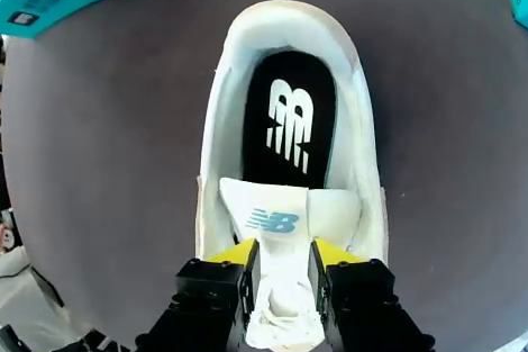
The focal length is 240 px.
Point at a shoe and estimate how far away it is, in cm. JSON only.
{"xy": [288, 179], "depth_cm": 15.5}
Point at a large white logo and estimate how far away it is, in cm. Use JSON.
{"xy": [290, 106], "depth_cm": 14.7}
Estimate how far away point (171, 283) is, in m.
0.235
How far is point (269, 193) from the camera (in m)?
0.102
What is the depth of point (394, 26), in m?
0.172
